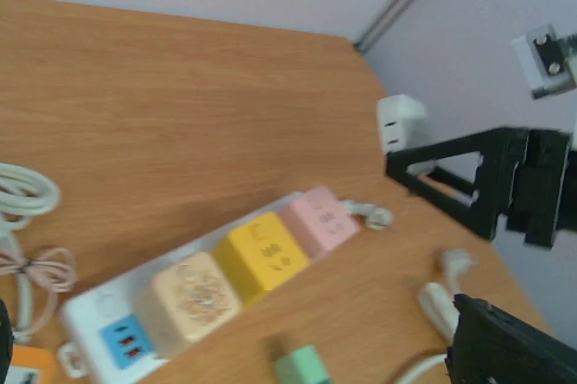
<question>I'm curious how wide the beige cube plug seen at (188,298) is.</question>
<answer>0.074 m.</answer>
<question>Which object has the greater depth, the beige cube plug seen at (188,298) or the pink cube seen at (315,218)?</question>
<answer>The pink cube.</answer>
